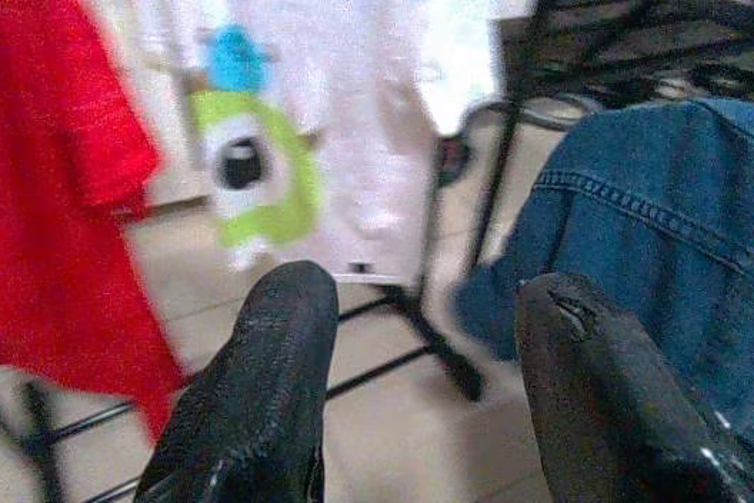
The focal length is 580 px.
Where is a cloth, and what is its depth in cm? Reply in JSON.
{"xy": [333, 36], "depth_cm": 67.8}
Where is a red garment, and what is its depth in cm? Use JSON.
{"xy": [22, 116], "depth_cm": 51.5}
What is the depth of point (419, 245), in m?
0.869
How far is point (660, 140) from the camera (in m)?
0.353
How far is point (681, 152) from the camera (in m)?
0.343
